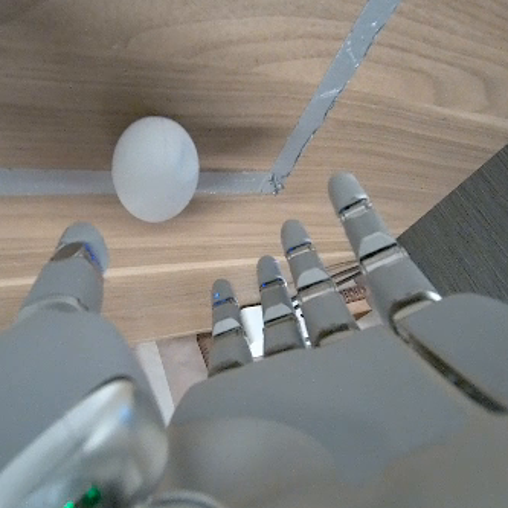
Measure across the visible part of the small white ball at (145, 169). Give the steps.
True span ≈ 4.2 cm
Opposite edges: (112, 169), (199, 169)
Span in pixels = 199 − 112 = 87 px
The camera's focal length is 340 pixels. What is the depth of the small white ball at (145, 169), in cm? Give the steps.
Depth = focal length × true span ÷ span in pixels = 340 × 4.2 ÷ 87 = 16.4 cm
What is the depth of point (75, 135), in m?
0.177
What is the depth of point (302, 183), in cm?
27.0
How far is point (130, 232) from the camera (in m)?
0.255
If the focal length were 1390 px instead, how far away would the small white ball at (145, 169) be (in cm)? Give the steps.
Depth = focal length × true span ÷ span in pixels = 1390 × 4.2 ÷ 87 = 67.1 cm
